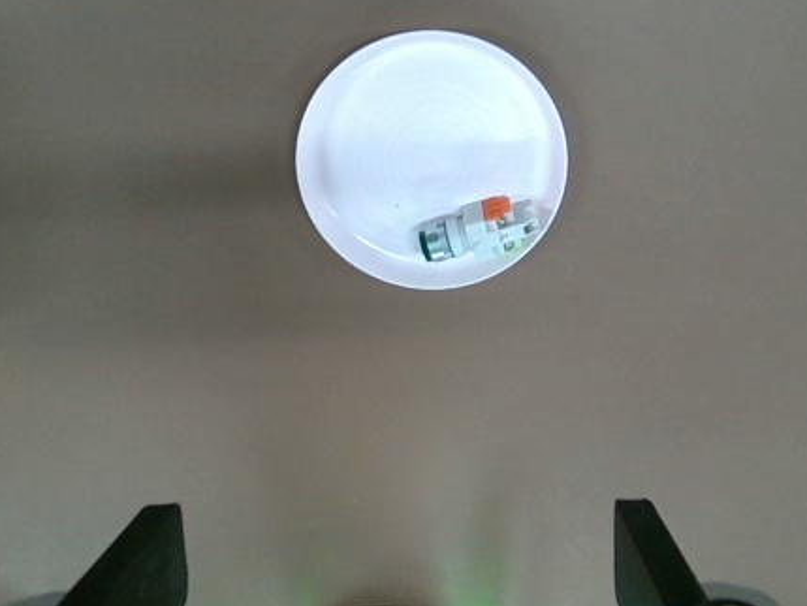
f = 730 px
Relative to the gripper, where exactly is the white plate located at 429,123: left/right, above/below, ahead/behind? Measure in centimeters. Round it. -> 0cm to the right, then 11cm up, then 35cm forward
